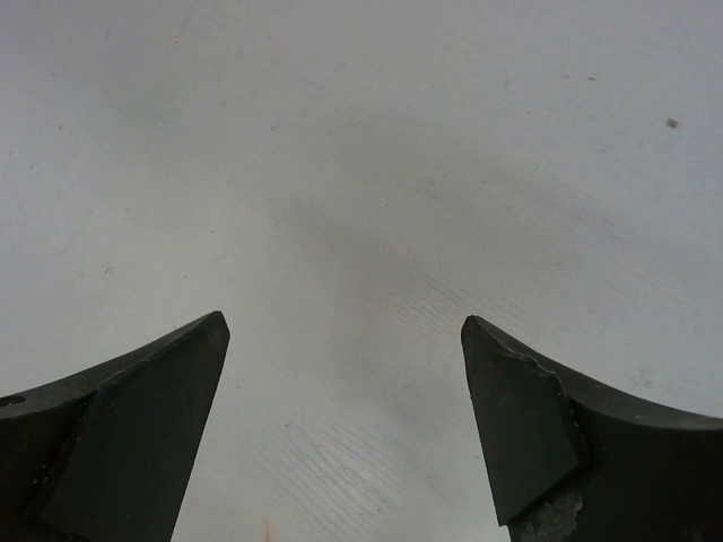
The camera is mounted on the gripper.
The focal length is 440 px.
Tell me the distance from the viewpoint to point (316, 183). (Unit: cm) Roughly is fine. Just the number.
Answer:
29
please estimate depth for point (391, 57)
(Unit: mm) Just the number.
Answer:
303
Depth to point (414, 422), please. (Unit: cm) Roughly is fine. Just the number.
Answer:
25
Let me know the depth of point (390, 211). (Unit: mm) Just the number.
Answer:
280
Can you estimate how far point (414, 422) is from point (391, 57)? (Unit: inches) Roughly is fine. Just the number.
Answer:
9
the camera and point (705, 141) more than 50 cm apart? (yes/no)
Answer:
No
